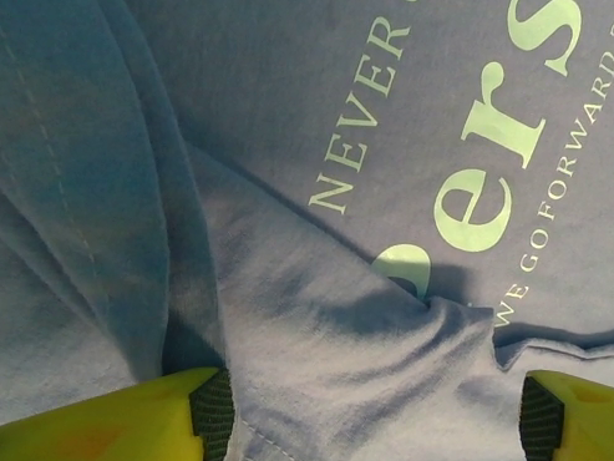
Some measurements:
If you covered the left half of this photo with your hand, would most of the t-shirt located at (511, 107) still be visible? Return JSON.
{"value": "yes"}

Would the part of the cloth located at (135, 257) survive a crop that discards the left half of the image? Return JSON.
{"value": "no"}

